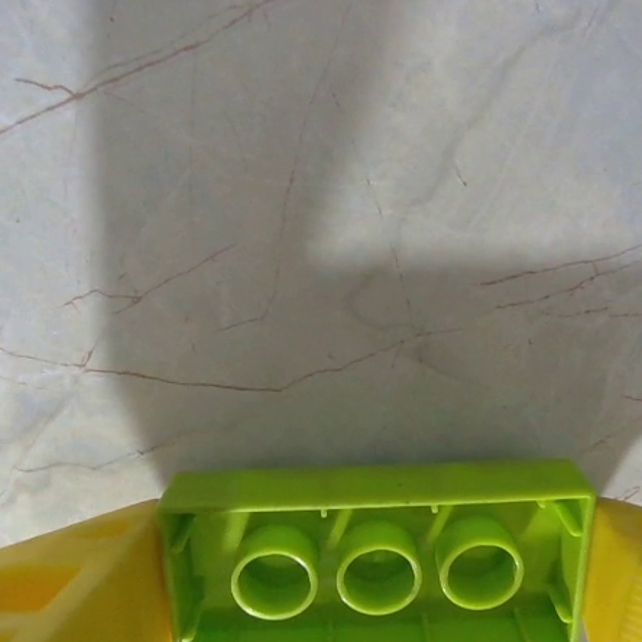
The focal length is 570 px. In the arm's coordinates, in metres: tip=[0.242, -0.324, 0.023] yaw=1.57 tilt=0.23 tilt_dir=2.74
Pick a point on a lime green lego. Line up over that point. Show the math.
Lime green lego: pixel (373, 560)
Where the gripper would land: (378, 531)
Error right in the picture ≈ -0.001 m
Error up in the picture ≈ -0.005 m
Picture right, in the arm's axes = (cos(yaw), sin(yaw)) = (cos(1.57), sin(1.57)) = (0.001, 1.000)
Picture up, in the arm's axes = (-sin(yaw), cos(yaw)) = (-1.000, 0.001)
Move = error right · picture right + error up · picture up = -0.001 · (0.001, 1.000) + (-0.005) · (-1.000, 0.001) = (0.005, -0.001) m
Goal = tip + move = (0.242, -0.324) + (0.005, -0.001) = (0.247, -0.325) m
Length of the move = √(0.005² + (-0.001)²) = 0.005 m
Lined up already (within 0.02 m)? 0.005 < 0.02, so yes
